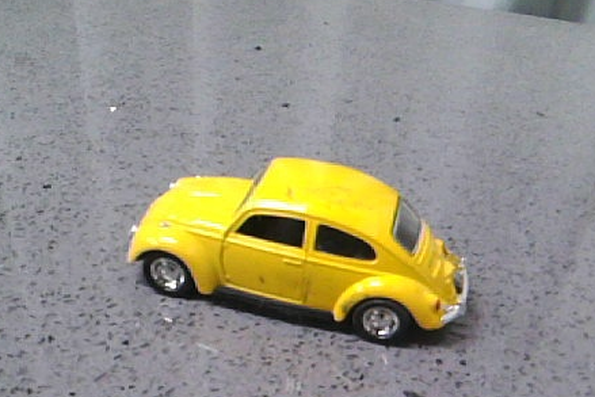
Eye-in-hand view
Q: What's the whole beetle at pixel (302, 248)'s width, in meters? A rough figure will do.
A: 0.05 meters
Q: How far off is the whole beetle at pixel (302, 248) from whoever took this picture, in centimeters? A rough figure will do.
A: 20 centimeters
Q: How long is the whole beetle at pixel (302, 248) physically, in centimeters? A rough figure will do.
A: 11 centimeters
